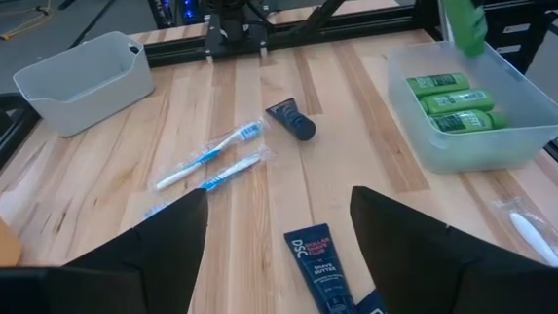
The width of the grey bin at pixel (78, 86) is 18.3 centimeters.
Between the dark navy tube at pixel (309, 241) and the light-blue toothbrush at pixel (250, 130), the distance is 18.6 centimeters.
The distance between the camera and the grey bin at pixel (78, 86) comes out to 59.7 centimeters.
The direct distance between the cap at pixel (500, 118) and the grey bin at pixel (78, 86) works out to 67.1 centimeters.
